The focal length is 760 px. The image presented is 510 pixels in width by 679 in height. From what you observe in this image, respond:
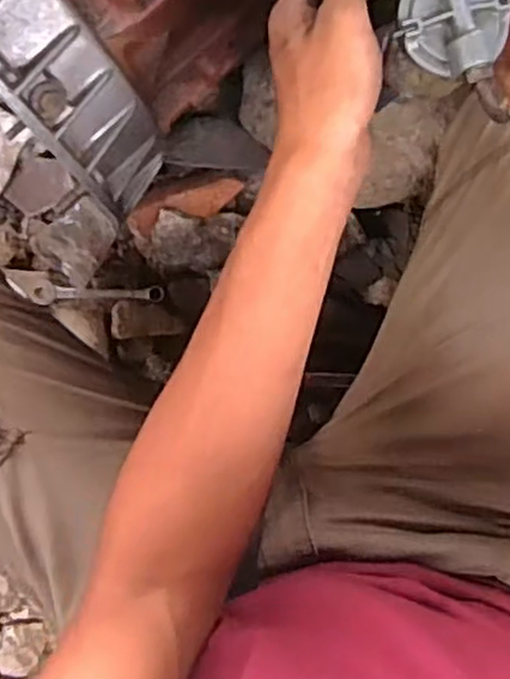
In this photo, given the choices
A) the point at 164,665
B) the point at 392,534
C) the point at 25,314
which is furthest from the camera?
the point at 25,314

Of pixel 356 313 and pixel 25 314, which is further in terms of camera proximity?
pixel 356 313

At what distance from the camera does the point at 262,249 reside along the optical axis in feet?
1.233

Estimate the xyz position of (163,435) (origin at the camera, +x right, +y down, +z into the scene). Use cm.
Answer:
(-4.6, 4.9, 38.6)

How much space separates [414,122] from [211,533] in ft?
1.235

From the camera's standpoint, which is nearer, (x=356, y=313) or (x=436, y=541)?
(x=436, y=541)

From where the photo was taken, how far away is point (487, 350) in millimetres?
501

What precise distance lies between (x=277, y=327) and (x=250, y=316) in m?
0.015

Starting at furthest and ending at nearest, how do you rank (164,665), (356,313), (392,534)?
(356,313)
(392,534)
(164,665)

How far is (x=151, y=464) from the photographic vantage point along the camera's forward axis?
0.384 m

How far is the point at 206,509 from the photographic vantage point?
37.9 cm

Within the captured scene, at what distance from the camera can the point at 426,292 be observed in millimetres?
542

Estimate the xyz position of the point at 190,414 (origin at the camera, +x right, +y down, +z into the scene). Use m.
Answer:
(-0.032, 0.038, 0.380)

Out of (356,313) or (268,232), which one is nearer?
(268,232)

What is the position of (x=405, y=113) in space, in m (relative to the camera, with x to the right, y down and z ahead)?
(0.119, -0.179, 0.598)

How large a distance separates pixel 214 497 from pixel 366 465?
17.5 centimetres

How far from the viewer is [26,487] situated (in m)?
0.509

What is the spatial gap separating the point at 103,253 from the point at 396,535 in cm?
46.6

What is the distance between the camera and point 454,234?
53.4cm

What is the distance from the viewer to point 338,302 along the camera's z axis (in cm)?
80.7

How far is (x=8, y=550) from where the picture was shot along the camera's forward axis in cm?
52.0

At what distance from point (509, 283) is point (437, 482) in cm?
14.1

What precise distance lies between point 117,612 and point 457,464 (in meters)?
0.257
